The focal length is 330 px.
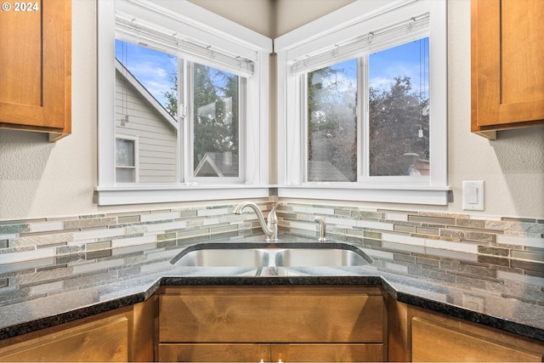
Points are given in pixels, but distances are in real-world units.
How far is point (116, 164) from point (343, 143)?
127 cm

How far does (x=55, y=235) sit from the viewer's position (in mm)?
1353

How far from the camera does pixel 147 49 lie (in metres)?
1.78

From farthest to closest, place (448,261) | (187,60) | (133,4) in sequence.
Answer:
(187,60), (133,4), (448,261)

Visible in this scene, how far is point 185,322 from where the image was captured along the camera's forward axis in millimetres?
1099

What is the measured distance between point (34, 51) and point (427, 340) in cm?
151

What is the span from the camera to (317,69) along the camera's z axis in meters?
2.10

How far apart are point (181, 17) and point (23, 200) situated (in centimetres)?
117

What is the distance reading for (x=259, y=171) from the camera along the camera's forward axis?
2.21 meters

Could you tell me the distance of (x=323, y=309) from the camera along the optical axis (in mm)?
1100

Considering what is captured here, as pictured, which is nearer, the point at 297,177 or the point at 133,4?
the point at 133,4

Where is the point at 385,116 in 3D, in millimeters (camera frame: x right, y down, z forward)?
(626, -356, 1828)

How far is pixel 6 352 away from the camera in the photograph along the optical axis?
30.2 inches

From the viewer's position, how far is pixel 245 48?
2.13 metres

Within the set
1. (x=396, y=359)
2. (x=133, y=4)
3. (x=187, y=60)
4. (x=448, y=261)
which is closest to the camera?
(x=396, y=359)

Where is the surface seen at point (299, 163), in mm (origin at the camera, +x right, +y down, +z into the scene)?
(185, -119, 2217)

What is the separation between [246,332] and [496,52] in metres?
1.23

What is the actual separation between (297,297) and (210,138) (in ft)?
4.13

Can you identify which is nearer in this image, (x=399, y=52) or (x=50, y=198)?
(x=50, y=198)

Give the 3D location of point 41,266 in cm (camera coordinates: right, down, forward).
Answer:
(-85, 31, 122)

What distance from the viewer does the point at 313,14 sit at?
6.64ft

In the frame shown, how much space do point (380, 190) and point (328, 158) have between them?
49cm

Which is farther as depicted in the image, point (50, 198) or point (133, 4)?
point (133, 4)
